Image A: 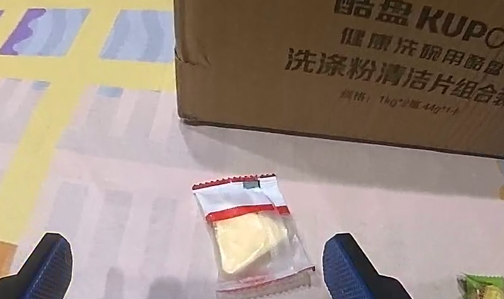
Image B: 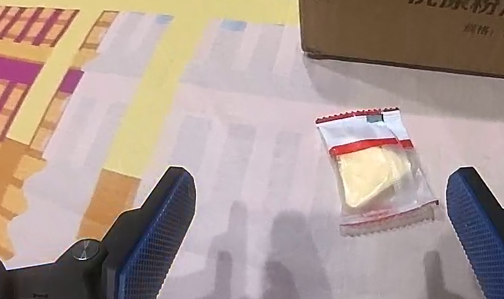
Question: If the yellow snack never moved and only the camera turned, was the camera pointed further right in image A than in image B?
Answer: Yes.

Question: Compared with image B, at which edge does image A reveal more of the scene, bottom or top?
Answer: Top.

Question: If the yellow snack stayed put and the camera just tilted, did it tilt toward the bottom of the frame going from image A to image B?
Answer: Yes.

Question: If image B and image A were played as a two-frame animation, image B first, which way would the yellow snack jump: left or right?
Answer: Left.

